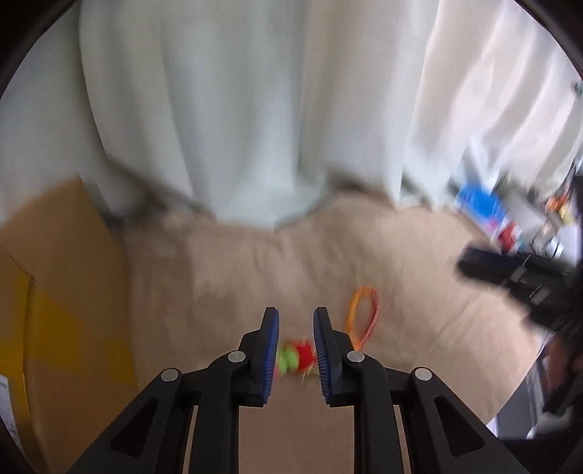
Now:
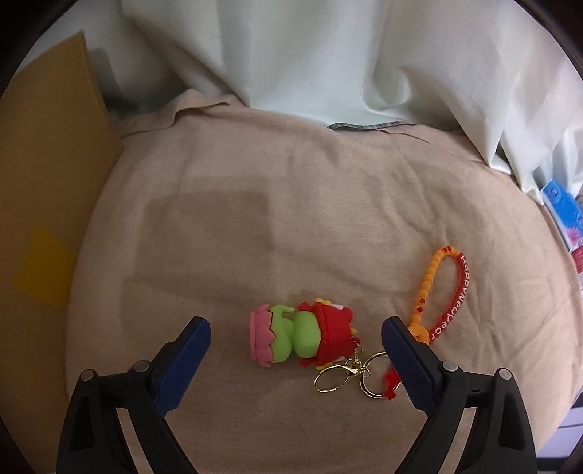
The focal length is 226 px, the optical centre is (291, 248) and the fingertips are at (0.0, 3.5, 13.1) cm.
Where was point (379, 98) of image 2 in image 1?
[305, 180]
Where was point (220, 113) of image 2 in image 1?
[198, 231]
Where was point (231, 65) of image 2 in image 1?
[198, 193]
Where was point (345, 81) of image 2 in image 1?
[279, 178]
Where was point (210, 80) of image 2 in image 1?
[184, 204]
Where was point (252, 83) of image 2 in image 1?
[215, 204]
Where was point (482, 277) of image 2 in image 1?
[393, 299]
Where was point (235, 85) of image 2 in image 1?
[204, 206]
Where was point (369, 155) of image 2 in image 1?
[303, 240]
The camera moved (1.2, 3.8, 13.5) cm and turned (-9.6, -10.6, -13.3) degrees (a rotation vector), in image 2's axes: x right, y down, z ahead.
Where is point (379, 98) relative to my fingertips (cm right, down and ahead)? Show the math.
Same point in image 1: (305, 180)
Lens distortion: too large to triangulate
Estimated depth ≈ 21.7 cm
Right of the camera ≈ 10.8 cm
Down from the camera ≈ -18.4 cm
From the fingertips = (right, down, depth) - fingertips = (10.8, -18.4, 21.7) - (0.0, 3.5, 13.1) = (10.8, -21.9, 8.6) cm
If I closed now, would that point be between the fingertips? no
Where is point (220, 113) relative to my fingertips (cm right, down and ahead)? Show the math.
Same point in image 1: (198, 231)
Lens distortion: too large to triangulate
Estimated depth ≈ 21.4 cm
Right of the camera ≈ -8.2 cm
Down from the camera ≈ -15.3 cm
From the fingertips = (right, down, depth) - fingertips = (-8.2, -15.3, 21.4) - (0.0, 3.5, 13.1) = (-8.2, -18.8, 8.3) cm
If I closed now, would that point be between the fingertips? no
